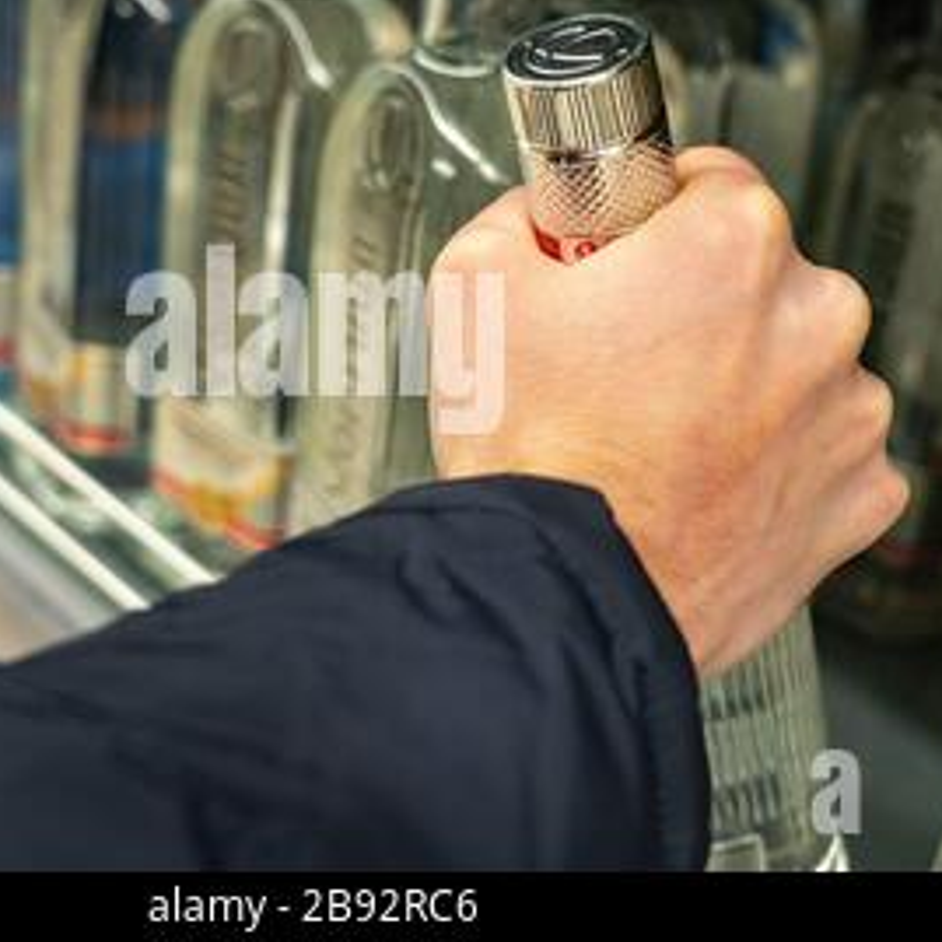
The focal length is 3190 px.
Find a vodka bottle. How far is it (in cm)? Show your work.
Position in the image: (572, 218)
Opposite edges: (565, 22), (796, 863)
Size in the image = sqrt((796 - 565)^2 + (863 - 22)^2) = 872 px
True size ≈ 22.4 cm
Depth = focal length * true size / size in the image = 3190 * 22.4 / 872 = 81.9 cm
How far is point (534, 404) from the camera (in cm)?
81.6
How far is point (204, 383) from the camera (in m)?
1.128
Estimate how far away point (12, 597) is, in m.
1.136
